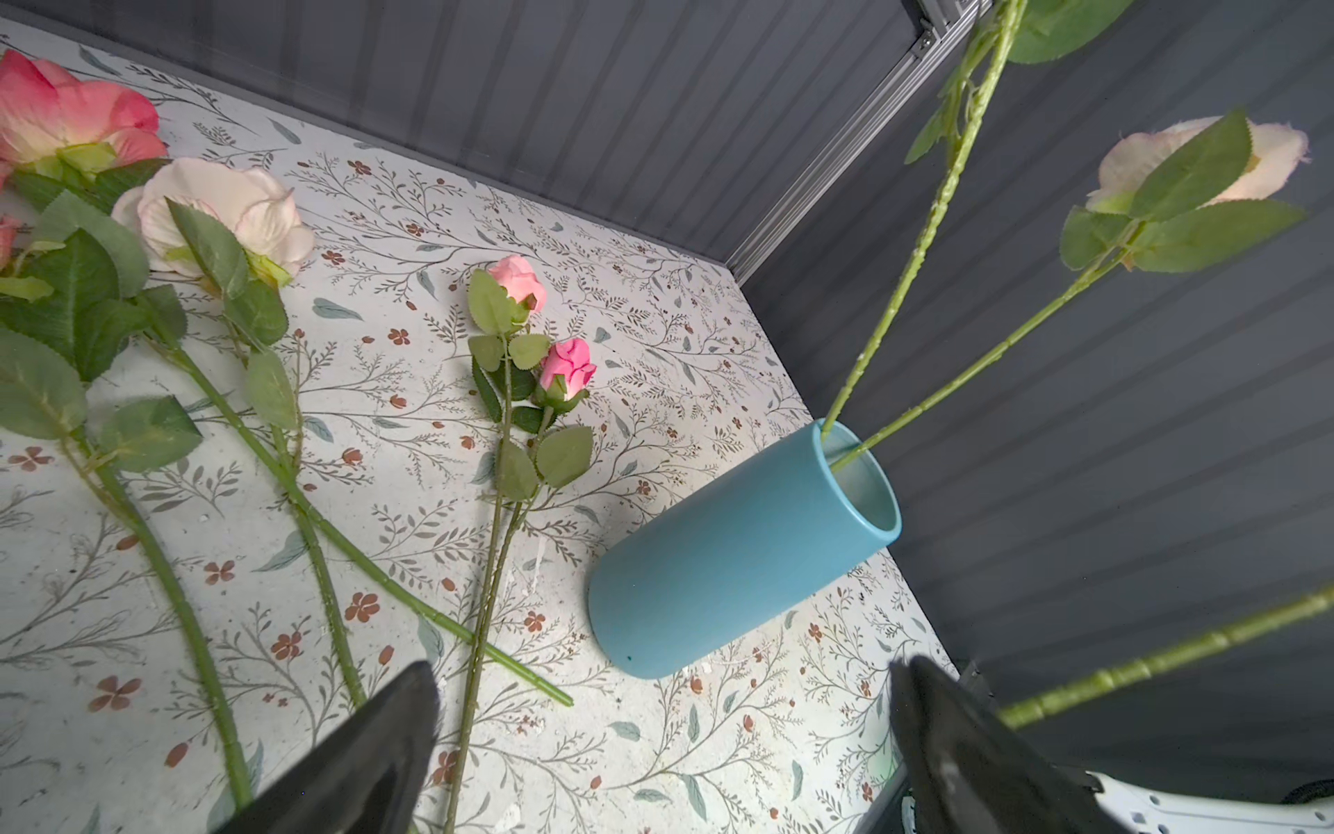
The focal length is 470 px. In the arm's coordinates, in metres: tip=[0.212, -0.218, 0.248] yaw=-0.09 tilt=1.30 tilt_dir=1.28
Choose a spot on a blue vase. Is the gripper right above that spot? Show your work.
Blue vase: at (785, 522)
Going straight down, the gripper lands at: (386, 821)
Offset right in the picture: about 0.114 m
Offset up in the picture: about 0.103 m
Picture right, in the arm's axes = (cos(yaw), sin(yaw)) = (cos(-0.09), sin(-0.09)) = (0.996, -0.090)
Picture up, in the arm's axes = (-sin(yaw), cos(yaw)) = (0.090, 0.996)
Move = offset right * picture right + offset up * picture up = 0.114 * (0.996, -0.090) + 0.103 * (0.090, 0.996) = (0.123, 0.092) m
Target = tip + move = (0.212, -0.218) + (0.123, 0.092) = (0.335, -0.126) m
Length of the move = sqrt(0.123^2 + 0.092^2) = 0.154 m
Lined up (within 0.02 m)? 0.154 >= 0.02, so no
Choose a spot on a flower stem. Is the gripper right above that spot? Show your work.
Flower stem: at (113, 496)
Going straight down, the gripper lands at: (386, 821)
Offset right in the picture: about -0.168 m
Offset up in the picture: about 0.108 m
Picture right, in the arm's axes = (cos(yaw), sin(yaw)) = (cos(-0.09), sin(-0.09)) = (0.996, -0.090)
Picture up, in the arm's axes = (-sin(yaw), cos(yaw)) = (0.090, 0.996)
Move = offset right * picture right + offset up * picture up = -0.168 * (0.996, -0.090) + 0.108 * (0.090, 0.996) = (-0.158, 0.123) m
Target = tip + move = (0.212, -0.218) + (-0.158, 0.123) = (0.054, -0.095) m
Length of the move = sqrt((-0.158)^2 + 0.123^2) = 0.200 m
Lined up (within 0.02 m)? 0.200 >= 0.02, so no
